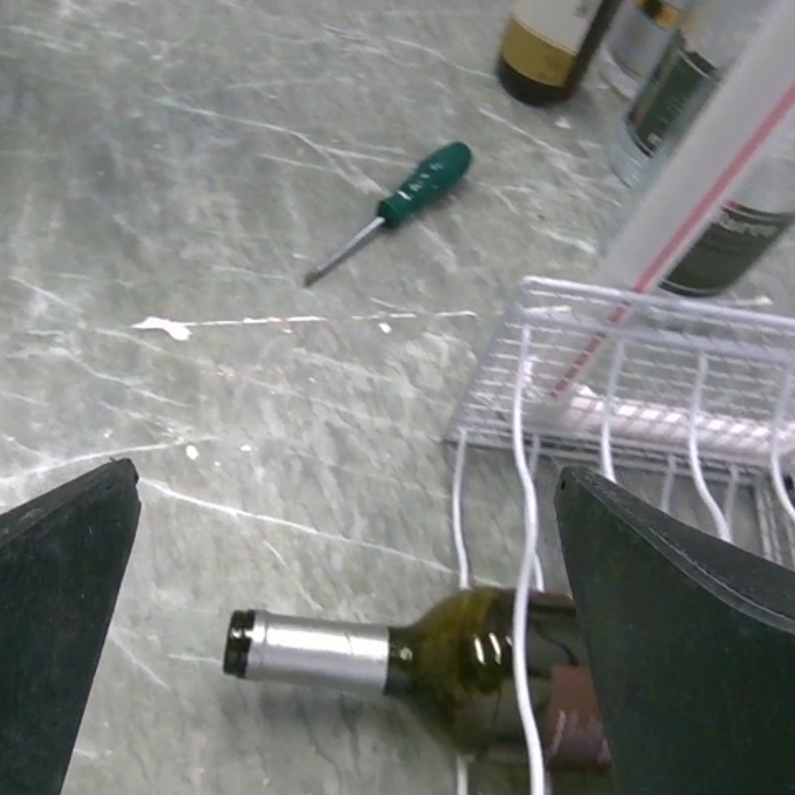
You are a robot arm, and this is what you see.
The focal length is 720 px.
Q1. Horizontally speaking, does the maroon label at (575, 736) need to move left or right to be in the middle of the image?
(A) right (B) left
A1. B

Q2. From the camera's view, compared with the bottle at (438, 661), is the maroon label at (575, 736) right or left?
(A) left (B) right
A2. B

